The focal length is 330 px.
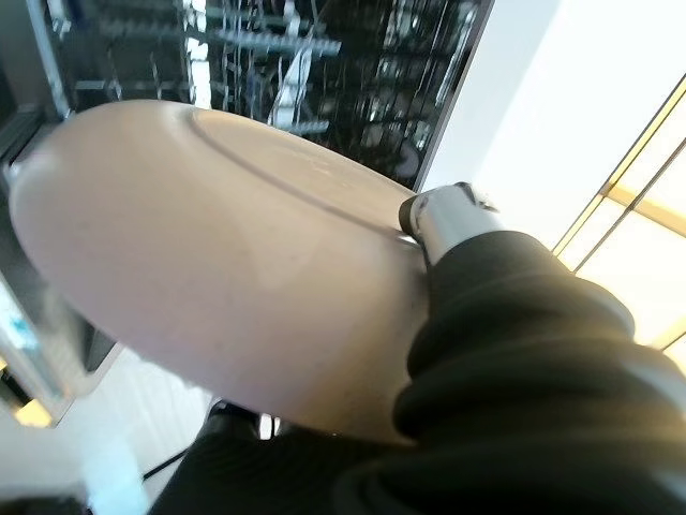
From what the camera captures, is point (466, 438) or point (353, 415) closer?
point (466, 438)

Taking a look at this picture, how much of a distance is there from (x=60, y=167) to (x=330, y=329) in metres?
0.079

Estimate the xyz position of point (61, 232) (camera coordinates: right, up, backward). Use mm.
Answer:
(-64, 7, -78)

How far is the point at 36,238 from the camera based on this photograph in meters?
0.080

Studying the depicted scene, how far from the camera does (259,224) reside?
7.9 cm

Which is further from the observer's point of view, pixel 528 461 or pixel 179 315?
pixel 179 315

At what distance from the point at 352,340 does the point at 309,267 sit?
0.064ft

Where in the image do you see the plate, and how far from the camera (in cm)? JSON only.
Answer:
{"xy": [215, 259], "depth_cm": 7.5}

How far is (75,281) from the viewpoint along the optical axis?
3.03 inches

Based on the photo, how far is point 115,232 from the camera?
0.250ft

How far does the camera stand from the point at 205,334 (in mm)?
74

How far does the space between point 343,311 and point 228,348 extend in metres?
0.027

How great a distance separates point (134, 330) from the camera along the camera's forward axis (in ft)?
0.246

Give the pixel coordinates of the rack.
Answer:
[291,55]

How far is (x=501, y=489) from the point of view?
0.041m

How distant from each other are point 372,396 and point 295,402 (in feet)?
0.058

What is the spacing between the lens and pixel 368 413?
75 millimetres

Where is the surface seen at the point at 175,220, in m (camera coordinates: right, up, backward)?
(-0.037, 0.009, -0.077)
